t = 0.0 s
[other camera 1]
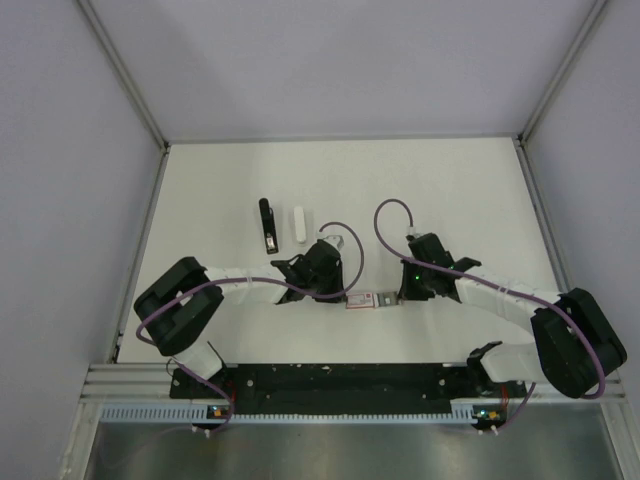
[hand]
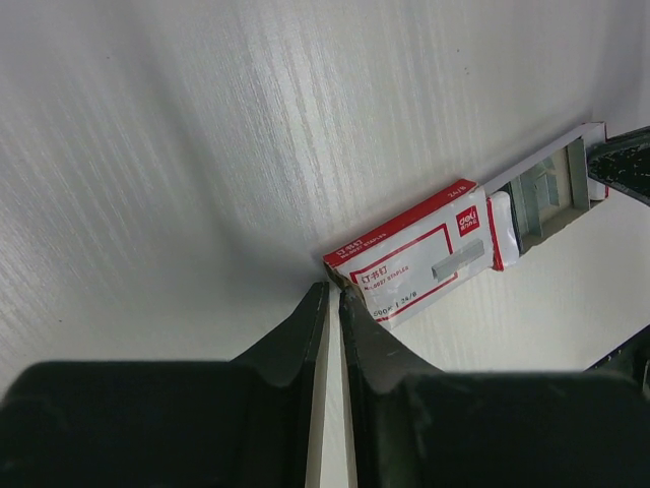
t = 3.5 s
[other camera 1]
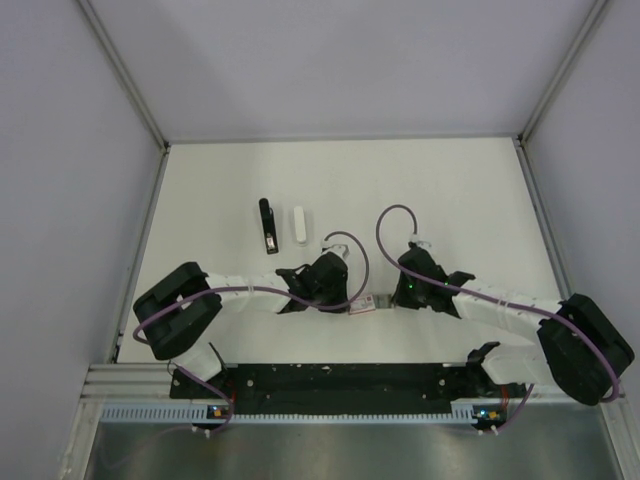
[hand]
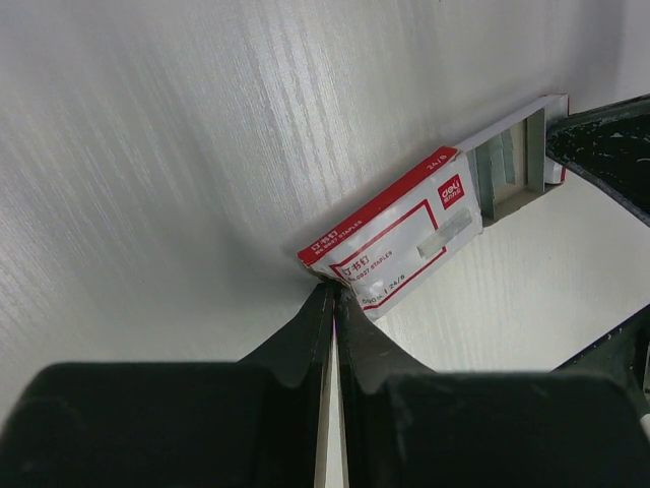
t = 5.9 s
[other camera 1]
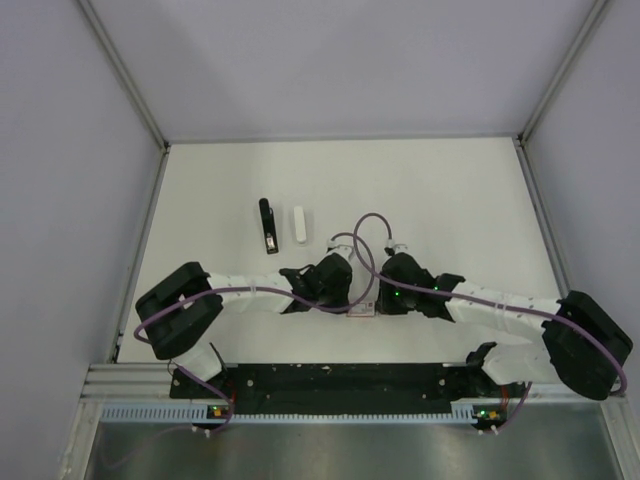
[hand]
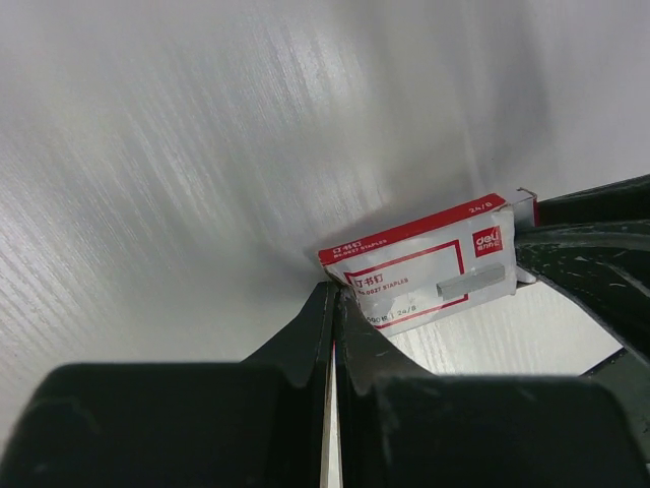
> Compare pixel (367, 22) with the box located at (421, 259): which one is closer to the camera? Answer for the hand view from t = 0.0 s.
Pixel (367, 22) is nearer.
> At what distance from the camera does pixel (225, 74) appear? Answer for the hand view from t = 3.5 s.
I'd estimate 10.9 cm.
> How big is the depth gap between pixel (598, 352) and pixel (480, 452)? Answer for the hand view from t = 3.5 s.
About 22.8 cm.
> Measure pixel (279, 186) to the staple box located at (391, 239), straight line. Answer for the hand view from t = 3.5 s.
They're about 4.2 cm apart.
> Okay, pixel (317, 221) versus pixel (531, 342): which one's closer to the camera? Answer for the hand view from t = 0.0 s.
Pixel (317, 221) is closest.
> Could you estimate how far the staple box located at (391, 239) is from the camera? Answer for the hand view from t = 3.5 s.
The staple box located at (391, 239) sits about 13.8 cm away.
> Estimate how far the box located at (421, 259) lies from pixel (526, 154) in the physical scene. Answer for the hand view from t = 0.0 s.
I get 7.0 cm.
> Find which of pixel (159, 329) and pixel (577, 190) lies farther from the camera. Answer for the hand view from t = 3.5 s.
Probably pixel (577, 190).
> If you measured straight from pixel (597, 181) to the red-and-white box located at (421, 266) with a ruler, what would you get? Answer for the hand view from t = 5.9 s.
Around 10.6 cm, point to point.
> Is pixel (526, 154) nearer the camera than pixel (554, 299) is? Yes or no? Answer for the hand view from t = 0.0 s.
Yes
